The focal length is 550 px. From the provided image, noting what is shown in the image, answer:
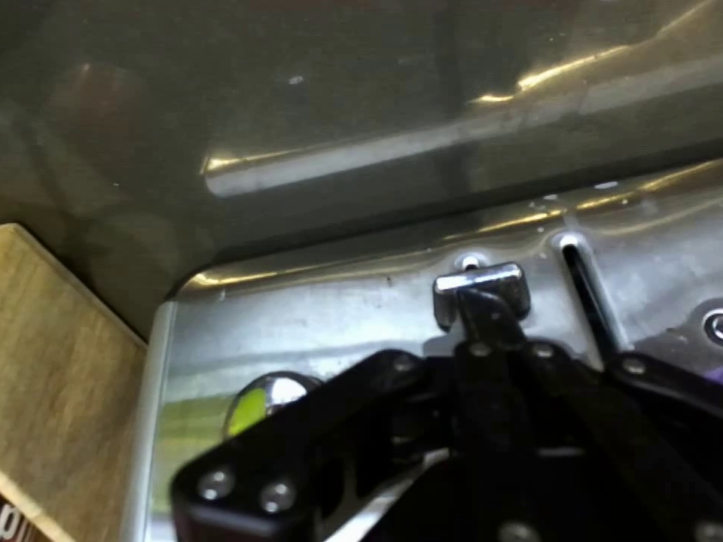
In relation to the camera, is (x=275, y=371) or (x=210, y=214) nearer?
(x=275, y=371)

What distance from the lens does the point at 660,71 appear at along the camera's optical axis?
19.6 cm

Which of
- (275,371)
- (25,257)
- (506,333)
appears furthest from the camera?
(25,257)

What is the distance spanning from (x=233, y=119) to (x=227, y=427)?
11.0 cm

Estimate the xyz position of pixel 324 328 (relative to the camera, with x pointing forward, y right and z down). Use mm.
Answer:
(195, -13, 20)

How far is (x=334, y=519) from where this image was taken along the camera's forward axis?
0.328 feet

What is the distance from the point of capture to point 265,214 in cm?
24.1

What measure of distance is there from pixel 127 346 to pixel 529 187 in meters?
0.208

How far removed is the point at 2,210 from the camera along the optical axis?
234 mm

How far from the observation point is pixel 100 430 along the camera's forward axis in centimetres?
24.7

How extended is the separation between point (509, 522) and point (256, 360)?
0.136 metres

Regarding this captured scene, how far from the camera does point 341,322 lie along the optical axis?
195mm

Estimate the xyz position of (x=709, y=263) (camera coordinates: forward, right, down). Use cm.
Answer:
(16.9, 10.9, -0.2)

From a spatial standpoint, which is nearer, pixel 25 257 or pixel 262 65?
pixel 262 65

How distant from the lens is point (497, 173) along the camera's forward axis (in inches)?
8.97

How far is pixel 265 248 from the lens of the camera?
10.01 inches

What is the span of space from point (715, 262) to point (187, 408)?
7.00 inches

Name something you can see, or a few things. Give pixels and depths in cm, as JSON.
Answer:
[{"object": "chrome lever", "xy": [479, 278], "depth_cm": 17.6}]
